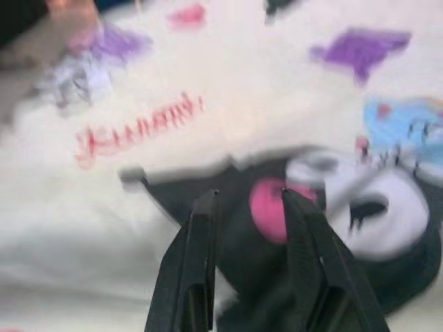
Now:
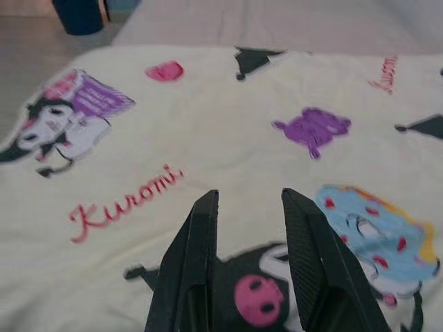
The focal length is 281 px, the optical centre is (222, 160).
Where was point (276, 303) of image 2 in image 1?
hidden
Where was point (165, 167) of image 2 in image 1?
[183, 94]
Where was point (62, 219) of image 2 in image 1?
[68, 144]
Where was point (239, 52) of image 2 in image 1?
out of view
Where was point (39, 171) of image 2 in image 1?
[53, 104]
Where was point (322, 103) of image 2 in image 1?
[371, 22]
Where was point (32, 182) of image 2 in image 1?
[44, 115]
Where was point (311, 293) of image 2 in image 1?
on the gripper
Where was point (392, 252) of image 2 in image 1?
out of view
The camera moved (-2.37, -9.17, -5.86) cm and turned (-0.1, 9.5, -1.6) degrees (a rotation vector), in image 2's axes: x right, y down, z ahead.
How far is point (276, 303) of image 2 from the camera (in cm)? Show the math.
In image 1: hidden, so can't triangulate
Depth by eye ~ 24.3 cm
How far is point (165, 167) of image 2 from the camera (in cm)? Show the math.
In image 1: (183, 94)
Lens distortion: small
With the camera's turn undone = (183, 94) rotated by (0.1, -9.5, 1.6) degrees = (136, 89)
Parallax in y = 89 - 167 = -78 px
Pixels from centre = 89 - 160 = -71 px
Depth = (focal length * move down - pixels from centre * move ahead) / parallax = (281 * (-9.17) - (-71) * (-5.86)) / (-78) = (-2576.77 - 416.06) / (-78) = -2992.83 / (-78) = 38.4 cm
